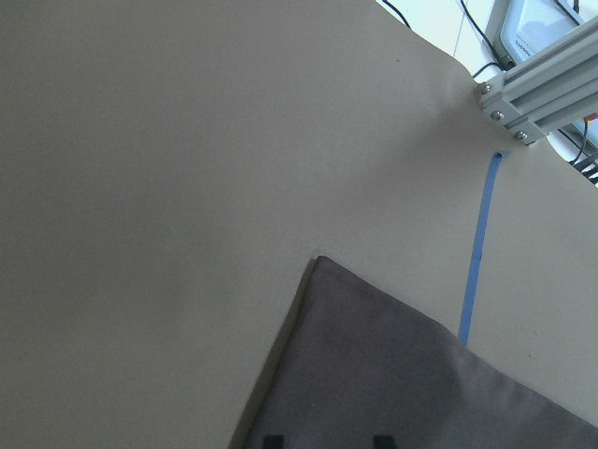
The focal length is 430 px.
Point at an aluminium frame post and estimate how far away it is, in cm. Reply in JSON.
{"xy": [533, 104], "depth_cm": 36.0}
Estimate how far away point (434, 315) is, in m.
0.308
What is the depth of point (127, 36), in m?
0.251
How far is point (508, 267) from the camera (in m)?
0.358
